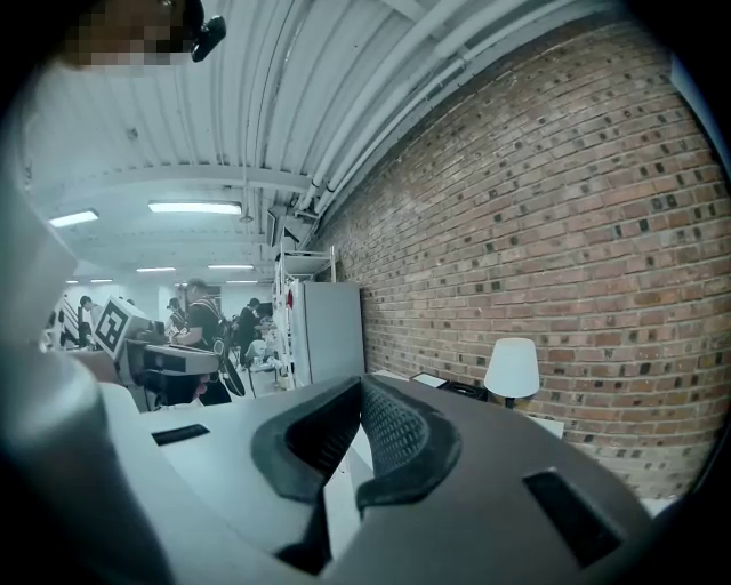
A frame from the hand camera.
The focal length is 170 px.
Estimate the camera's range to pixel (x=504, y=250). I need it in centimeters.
about 61.6 cm
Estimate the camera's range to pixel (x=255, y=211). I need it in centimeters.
about 245.3 cm
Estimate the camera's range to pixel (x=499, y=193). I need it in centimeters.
about 59.8 cm
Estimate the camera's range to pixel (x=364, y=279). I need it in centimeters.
about 158.1 cm
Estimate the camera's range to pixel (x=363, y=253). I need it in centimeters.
about 159.3 cm
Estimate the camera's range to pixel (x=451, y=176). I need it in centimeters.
about 79.2 cm
